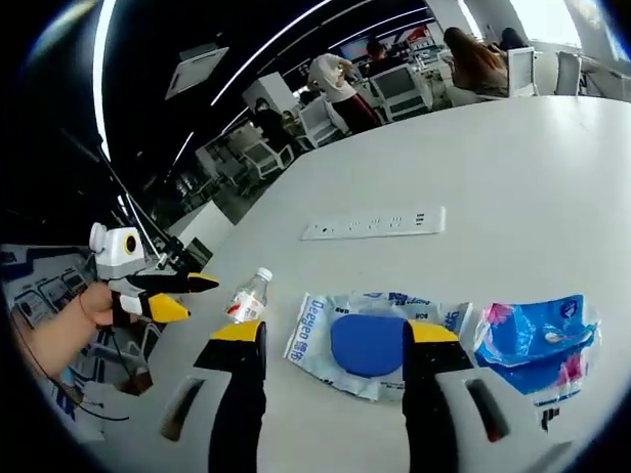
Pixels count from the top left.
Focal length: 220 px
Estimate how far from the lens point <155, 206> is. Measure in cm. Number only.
422.1
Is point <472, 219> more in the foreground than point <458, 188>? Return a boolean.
true
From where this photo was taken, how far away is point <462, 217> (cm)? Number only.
26.8
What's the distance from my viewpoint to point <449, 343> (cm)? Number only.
7.3
